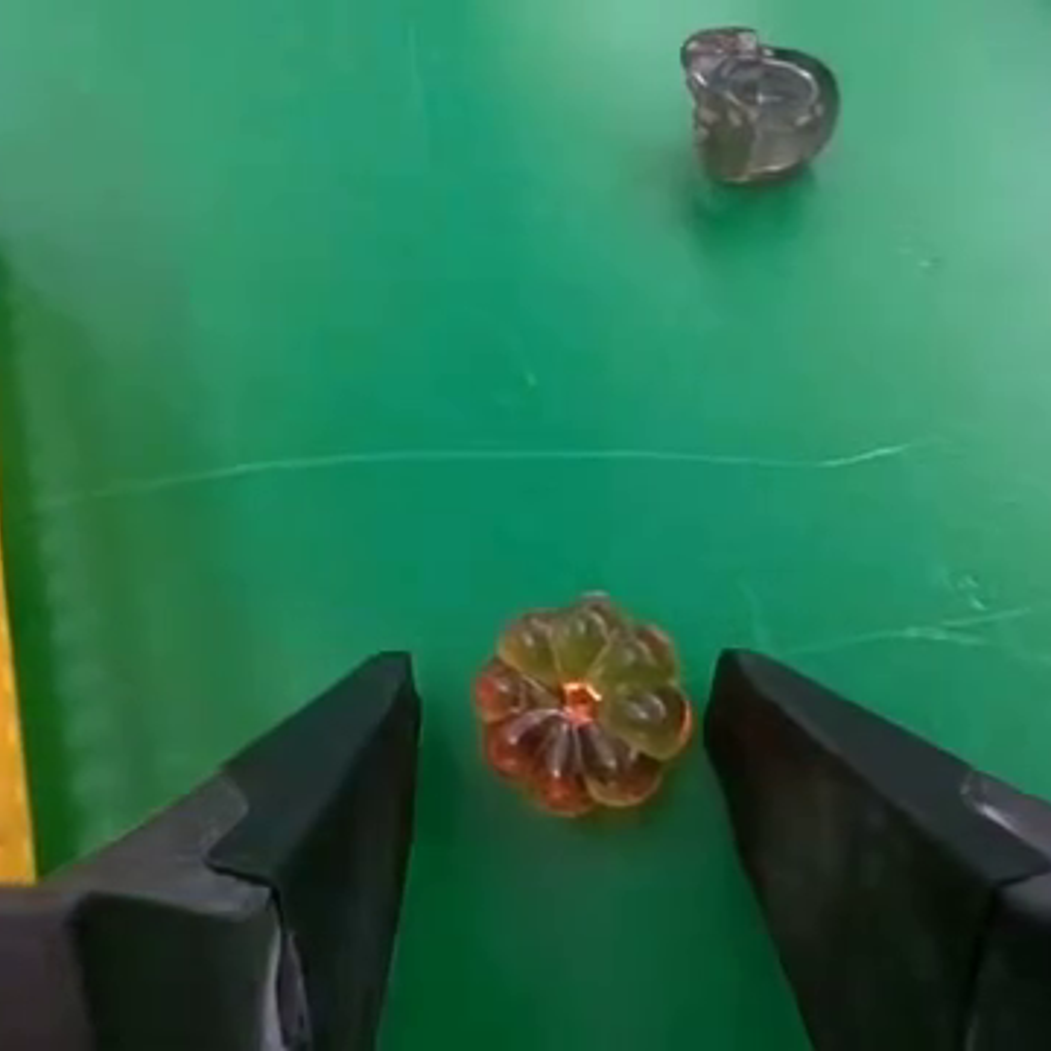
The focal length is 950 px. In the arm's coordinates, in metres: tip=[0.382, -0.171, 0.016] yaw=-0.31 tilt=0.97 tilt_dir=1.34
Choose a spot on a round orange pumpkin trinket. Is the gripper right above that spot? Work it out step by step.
Round orange pumpkin trinket: pixel (579, 705)
Where the gripper would land: (566, 698)
Error right in the image ≈ 0.002 m
Error up in the image ≈ -0.002 m
Image right, in the arm's axes = (cos(yaw), sin(yaw)) = (cos(-0.31), sin(-0.31)) = (0.952, -0.305)
Image up, in the arm's axes = (-sin(yaw), cos(yaw)) = (0.305, 0.952)
Move = error right × image right + error up × image up = 0.002 × (0.952, -0.305) + (-0.002) × (0.305, 0.952) = (0.001, -0.003) m
Goal = tip + move = (0.382, -0.171) + (0.001, -0.003) = (0.383, -0.174) m
Length of the move = √(0.001² + (-0.003)²) = 0.003 m
Lined up (within 0.02 m)? 0.003 < 0.02, so yes
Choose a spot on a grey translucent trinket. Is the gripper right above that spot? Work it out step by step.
Grey translucent trinket: pixel (757, 106)
Where the gripper would land: (566, 698)
Error right in the image ≈ 0.034 m
Error up in the image ≈ 0.082 m
Image right, in the arm's axes = (cos(yaw), sin(yaw)) = (cos(-0.31), sin(-0.31)) = (0.952, -0.305)
Image up, in the arm's axes = (-sin(yaw), cos(yaw)) = (0.305, 0.952)
Move = error right × image right + error up × image up = 0.034 × (0.952, -0.305) + 0.082 × (0.305, 0.952) = (0.057, 0.068) m
Goal = tip + move = (0.382, -0.171) + (0.057, 0.068) = (0.439, -0.103) m
Length of the move = √(0.057² + 0.068²) = 0.089 m
Lined up (within 0.02 m)? 0.089 ≥ 0.02, so no
